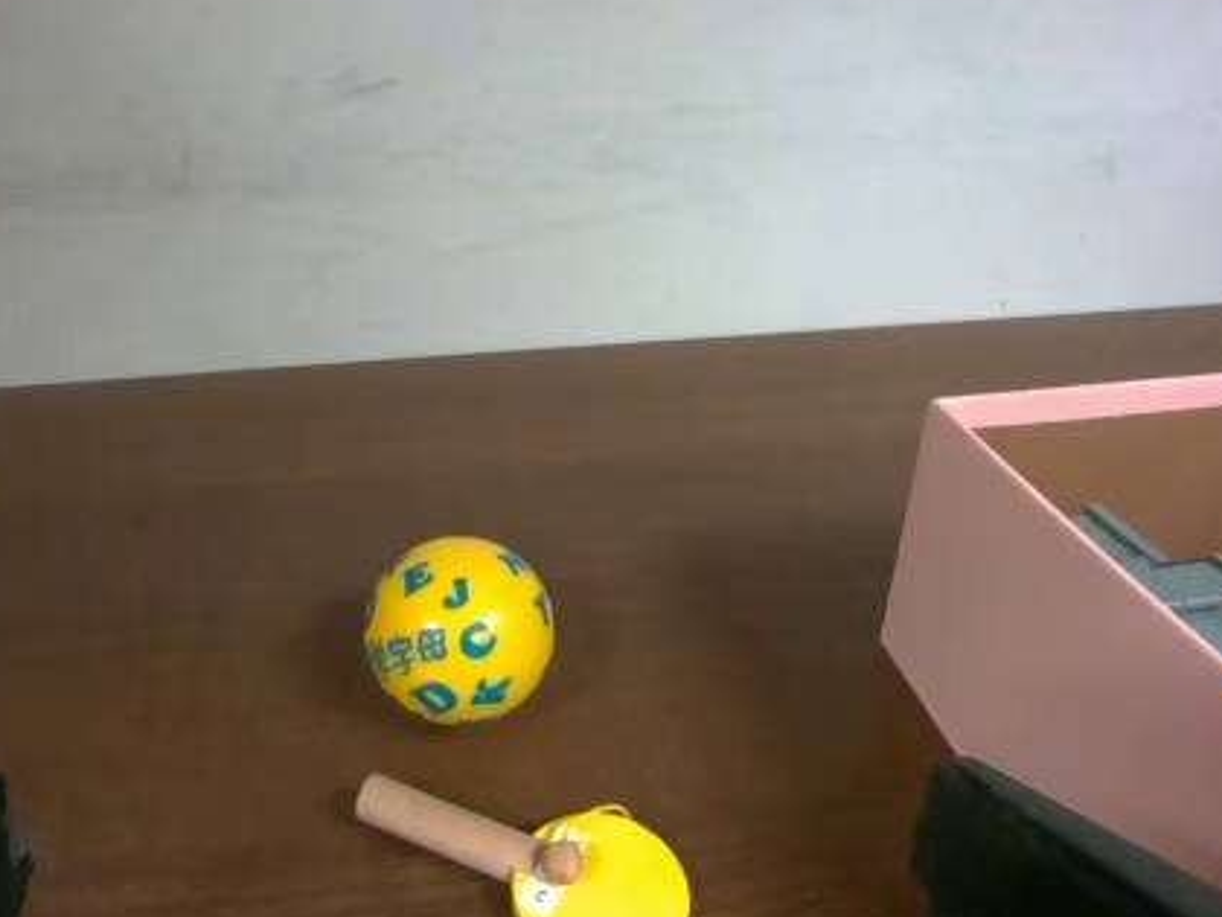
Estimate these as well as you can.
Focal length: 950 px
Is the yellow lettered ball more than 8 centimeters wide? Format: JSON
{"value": false}

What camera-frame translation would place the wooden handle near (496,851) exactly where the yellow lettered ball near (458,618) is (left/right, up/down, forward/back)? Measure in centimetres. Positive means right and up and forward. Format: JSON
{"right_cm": -1.2, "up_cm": 6.1, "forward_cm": 4.6}

